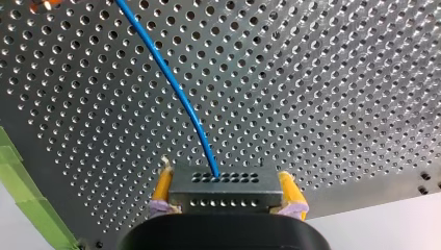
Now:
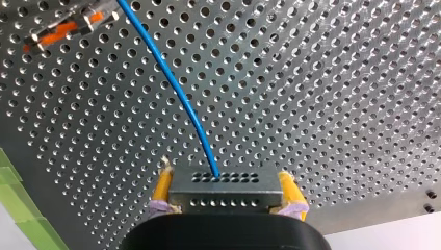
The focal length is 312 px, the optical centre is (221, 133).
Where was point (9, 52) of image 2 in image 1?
[10, 28]
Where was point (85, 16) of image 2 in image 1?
out of view
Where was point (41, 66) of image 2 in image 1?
[41, 43]
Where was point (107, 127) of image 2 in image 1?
[108, 107]
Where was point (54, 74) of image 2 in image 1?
[55, 51]
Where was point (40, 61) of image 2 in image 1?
[40, 39]
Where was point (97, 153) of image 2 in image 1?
[97, 132]
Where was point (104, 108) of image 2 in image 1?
[104, 87]
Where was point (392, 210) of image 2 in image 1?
[387, 192]
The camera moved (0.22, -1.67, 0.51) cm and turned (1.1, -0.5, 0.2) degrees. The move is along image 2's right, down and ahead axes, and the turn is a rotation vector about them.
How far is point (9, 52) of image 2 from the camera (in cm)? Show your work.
Match in image 1: (10, 28)
Lens distortion: small
Corrected for the turn = (10, 28) rotated by (-1.1, 0.5, -0.2) degrees = (15, 36)
Parallax in y = 36 - 52 = -16 px
Pixels from centre = 36 - 133 = -97 px
Depth = (focal length × move down - pixels from centre × move ahead) / parallax = (312 × (-1.67) - (-97) × 0.51) / (-16) = (-521.04 - (-49.47)) / (-16) = -471.57 / (-16) = 29.5 cm
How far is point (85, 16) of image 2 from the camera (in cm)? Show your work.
Match in image 1: out of view, so can't triangulate
Depth ≈ 13.8 cm
